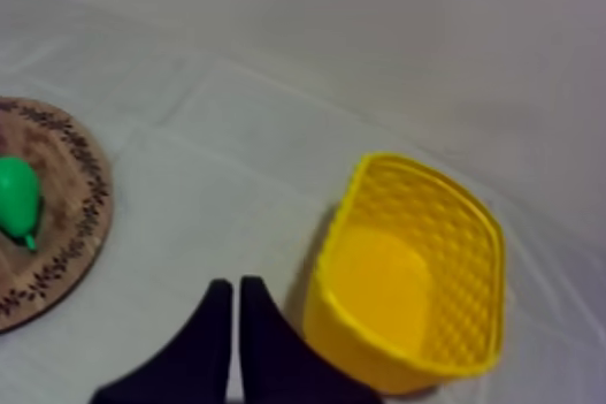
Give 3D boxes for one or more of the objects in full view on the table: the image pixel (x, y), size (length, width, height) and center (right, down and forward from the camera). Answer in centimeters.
yellow plastic basket: [405, 295], [22.1, 18.3, 10.9], [9.8, 7.7, 42.3] cm

